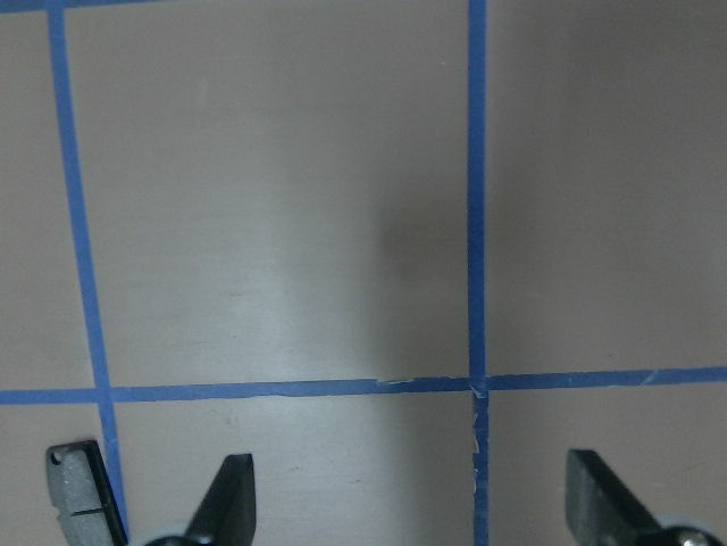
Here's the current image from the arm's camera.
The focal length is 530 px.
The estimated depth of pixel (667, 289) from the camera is 31.4 cm.
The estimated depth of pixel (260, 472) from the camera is 34.6 cm.
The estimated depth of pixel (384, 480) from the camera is 34.3 cm.
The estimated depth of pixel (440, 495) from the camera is 34.3 cm.
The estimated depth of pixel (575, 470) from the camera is 14.0 cm.
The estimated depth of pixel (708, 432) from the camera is 32.8 cm.
